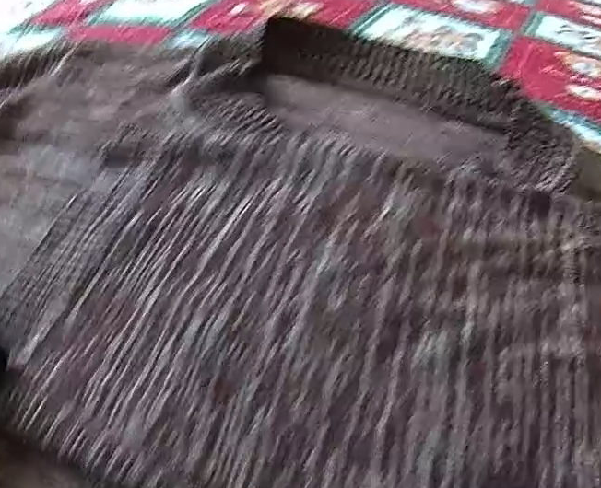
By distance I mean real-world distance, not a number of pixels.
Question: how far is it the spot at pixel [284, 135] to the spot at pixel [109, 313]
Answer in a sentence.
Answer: The vector from the spot at pixel [284, 135] to the spot at pixel [109, 313] has a length of 0.108 m.

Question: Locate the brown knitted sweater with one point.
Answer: [363, 325]

